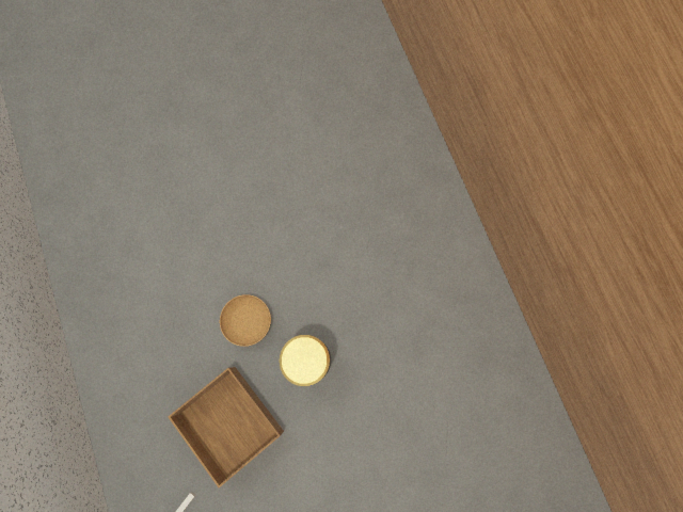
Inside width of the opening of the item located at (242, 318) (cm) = 8.2
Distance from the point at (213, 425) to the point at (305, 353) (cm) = 22.0
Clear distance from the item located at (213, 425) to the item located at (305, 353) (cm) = 6.5
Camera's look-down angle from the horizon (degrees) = 78
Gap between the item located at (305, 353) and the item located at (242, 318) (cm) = 4.5
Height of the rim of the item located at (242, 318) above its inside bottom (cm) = 2.0
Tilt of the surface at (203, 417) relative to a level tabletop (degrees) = 0
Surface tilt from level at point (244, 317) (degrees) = 0
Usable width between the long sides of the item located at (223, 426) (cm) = 11.1
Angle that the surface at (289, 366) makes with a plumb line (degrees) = 89
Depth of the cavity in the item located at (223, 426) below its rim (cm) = 4.8
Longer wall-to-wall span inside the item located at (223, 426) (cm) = 12.7
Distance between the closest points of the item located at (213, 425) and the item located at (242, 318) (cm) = 3.6
